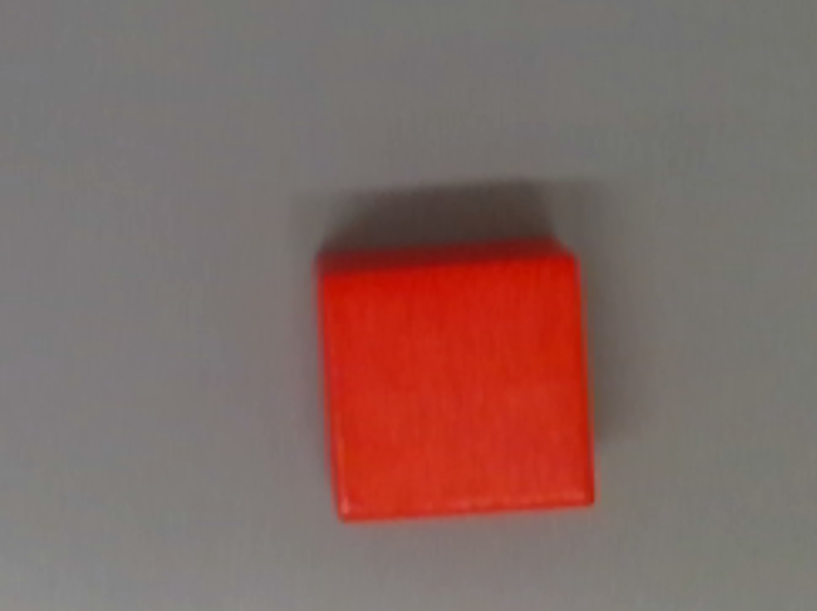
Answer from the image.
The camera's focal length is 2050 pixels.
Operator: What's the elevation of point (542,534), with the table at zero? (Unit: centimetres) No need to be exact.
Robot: 0 centimeters.
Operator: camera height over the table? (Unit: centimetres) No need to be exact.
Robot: 37 centimeters.
